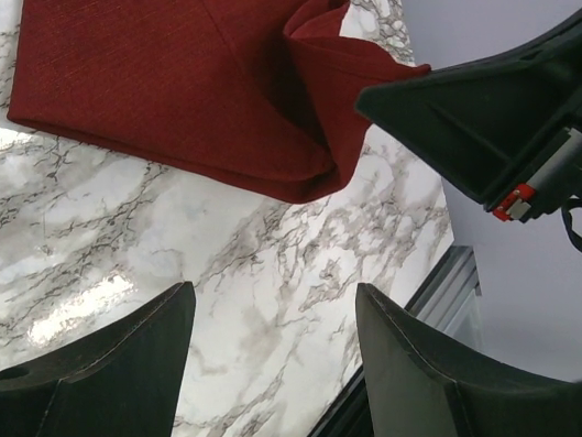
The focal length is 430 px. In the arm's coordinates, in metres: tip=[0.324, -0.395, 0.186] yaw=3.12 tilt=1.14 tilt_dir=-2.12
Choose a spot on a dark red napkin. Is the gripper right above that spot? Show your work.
Dark red napkin: pixel (219, 74)
Spot straight below the gripper: (84, 275)
Gap right in the image ≈ 0.091 m
Gap up in the image ≈ 0.147 m
Image right, in the arm's axes = (cos(yaw), sin(yaw)) = (cos(3.12), sin(3.12)) = (-1.000, 0.022)
Image up, in the arm's axes = (-sin(yaw), cos(yaw)) = (-0.022, -1.000)
Move = gap right × image right + gap up × image up = 0.091 × (-1.000, 0.022) + 0.147 × (-0.022, -1.000) = (-0.094, -0.145) m
Target = tip + move = (0.324, -0.395) + (-0.094, -0.145) = (0.230, -0.540) m
Length of the move = √((-0.094)² + (-0.145)²) = 0.173 m
Lined up (within 0.02 m)? 0.173 ≥ 0.02, so no
